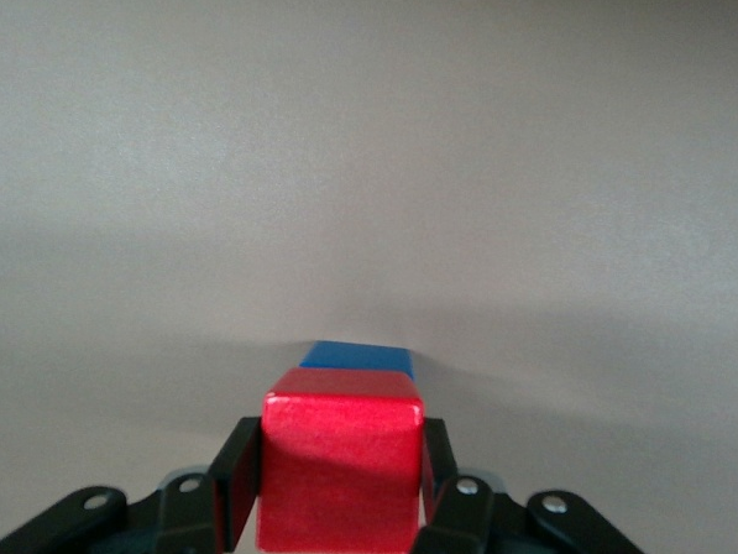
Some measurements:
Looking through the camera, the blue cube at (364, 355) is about 23.0 cm away.
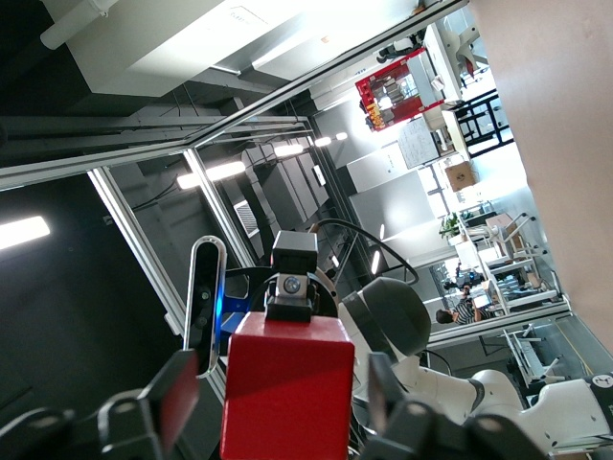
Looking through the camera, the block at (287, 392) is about 13.4 cm away.
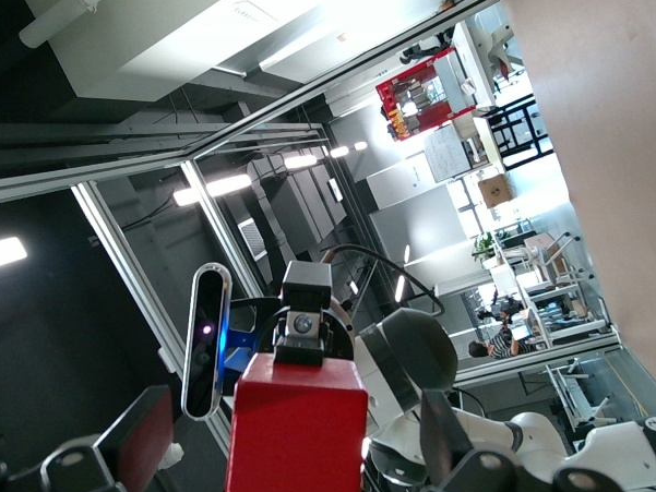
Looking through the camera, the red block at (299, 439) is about 15.8 cm away.
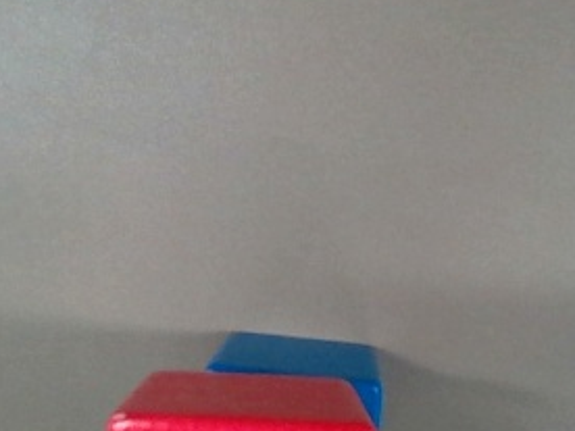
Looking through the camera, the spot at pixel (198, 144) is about 26.1 cm away.
